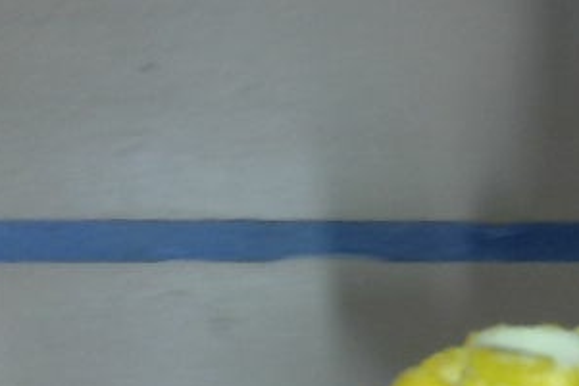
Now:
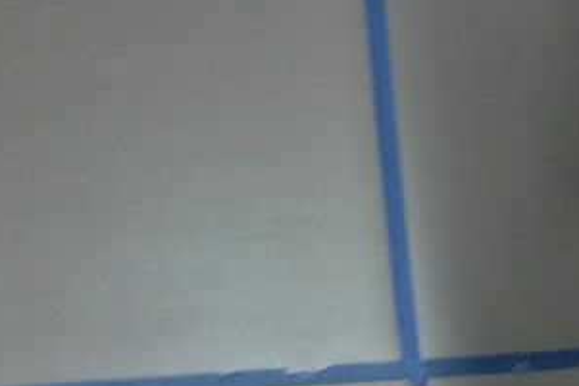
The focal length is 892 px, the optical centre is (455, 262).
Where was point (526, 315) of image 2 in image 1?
out of view
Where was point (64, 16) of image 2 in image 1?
out of view
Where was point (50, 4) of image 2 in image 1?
out of view
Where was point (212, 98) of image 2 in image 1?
out of view
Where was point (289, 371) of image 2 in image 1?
out of view
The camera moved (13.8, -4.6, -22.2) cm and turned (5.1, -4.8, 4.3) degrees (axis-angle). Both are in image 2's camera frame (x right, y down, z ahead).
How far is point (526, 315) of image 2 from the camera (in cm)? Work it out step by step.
Same point in image 1: out of view, so can't triangulate
Depth by eye ≈ 43.1 cm
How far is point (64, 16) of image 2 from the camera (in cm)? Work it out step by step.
Same point in image 1: out of view, so can't triangulate
Depth by eye ≈ 41.2 cm
